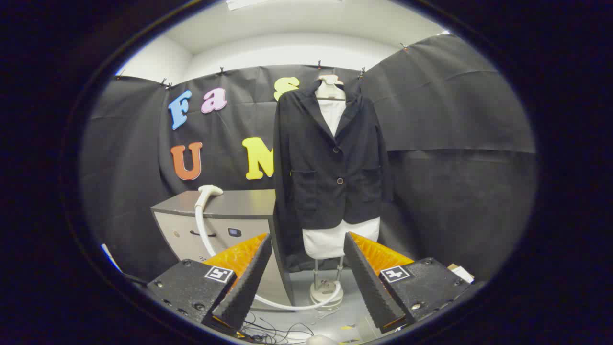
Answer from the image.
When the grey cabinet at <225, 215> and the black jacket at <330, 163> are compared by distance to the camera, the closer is the grey cabinet.
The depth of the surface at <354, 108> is 21 inches.
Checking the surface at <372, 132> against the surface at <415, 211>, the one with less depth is the surface at <372, 132>.
